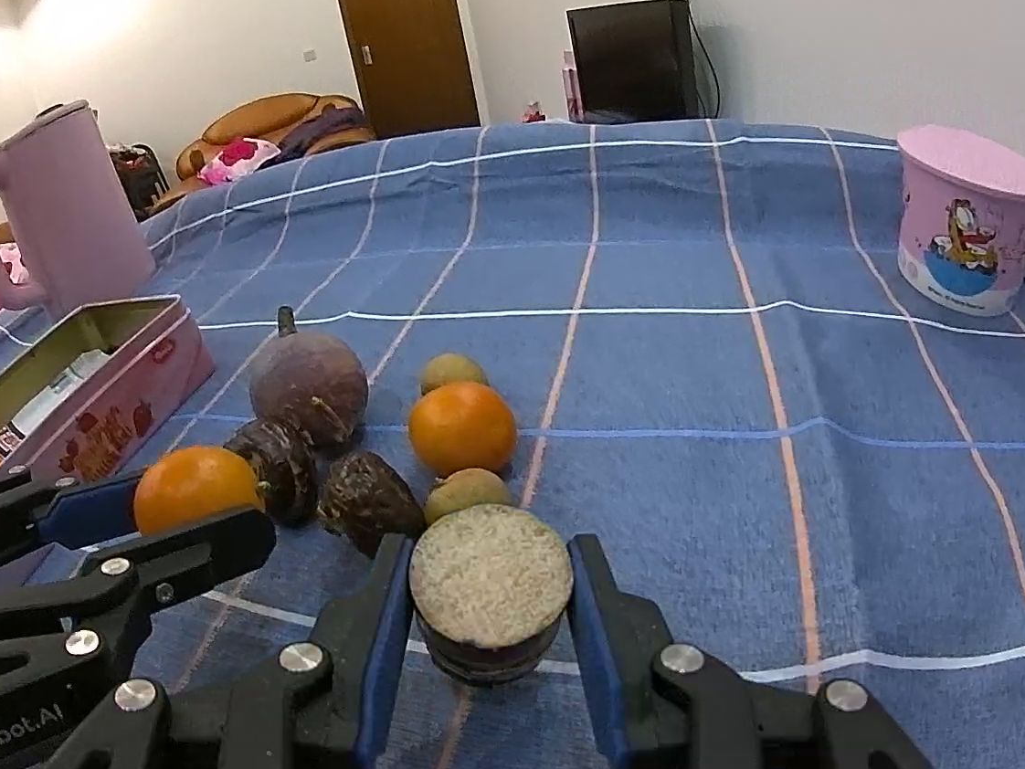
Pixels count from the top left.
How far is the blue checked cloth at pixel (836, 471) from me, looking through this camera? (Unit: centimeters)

Somewhere near 15.7 centimeters.

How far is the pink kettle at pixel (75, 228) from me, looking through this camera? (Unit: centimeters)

Somewhere near 42.2 centimeters.

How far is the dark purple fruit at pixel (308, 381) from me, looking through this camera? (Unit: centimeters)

Somewhere near 20.1 centimeters.

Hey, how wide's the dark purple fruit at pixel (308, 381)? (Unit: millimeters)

Just about 47 millimeters.

